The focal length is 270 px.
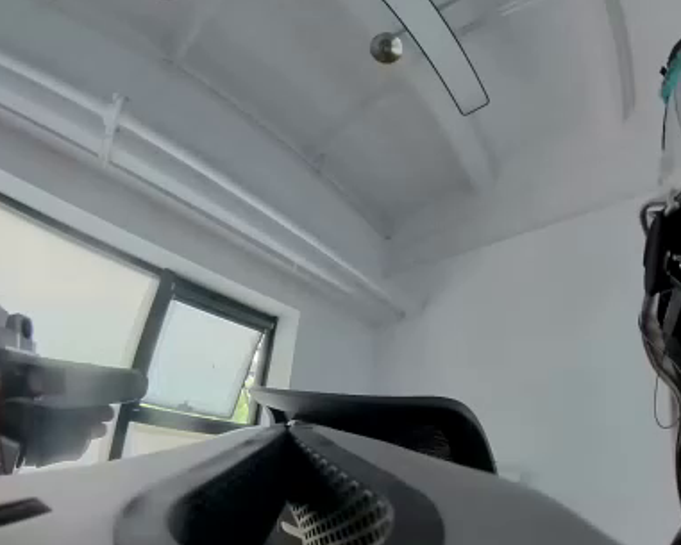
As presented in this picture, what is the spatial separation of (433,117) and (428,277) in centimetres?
155.1

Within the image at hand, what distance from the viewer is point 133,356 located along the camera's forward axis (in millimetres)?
1253

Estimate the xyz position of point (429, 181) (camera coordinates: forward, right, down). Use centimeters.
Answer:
(294.2, 101.1, -100.9)

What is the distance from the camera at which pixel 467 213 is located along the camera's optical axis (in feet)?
9.235

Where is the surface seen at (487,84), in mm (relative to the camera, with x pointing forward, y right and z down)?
(1975, 1302, -1583)

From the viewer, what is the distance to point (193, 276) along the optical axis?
1.615 meters

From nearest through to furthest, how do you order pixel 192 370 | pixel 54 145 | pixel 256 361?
pixel 54 145 < pixel 192 370 < pixel 256 361

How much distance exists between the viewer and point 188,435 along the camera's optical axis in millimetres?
1517

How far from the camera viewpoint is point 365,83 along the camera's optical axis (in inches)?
82.13

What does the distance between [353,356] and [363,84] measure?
242.3 centimetres

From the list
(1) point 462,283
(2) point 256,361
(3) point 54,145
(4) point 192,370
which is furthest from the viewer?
(1) point 462,283

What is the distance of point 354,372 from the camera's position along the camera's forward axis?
241.3 cm

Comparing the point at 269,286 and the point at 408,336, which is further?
the point at 408,336

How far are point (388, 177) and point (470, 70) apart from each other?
1.450m

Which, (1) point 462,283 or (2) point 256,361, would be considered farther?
(1) point 462,283

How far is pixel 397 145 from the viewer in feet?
8.483

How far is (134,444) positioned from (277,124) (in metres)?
2.886

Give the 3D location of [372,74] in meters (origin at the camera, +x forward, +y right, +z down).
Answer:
(2.016, 0.321, -1.662)

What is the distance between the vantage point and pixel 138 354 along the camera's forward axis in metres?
1.254

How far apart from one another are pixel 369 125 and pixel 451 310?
1875mm

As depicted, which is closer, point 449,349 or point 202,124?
point 202,124

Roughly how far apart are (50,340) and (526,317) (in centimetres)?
319.7

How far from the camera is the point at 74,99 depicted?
0.732 metres
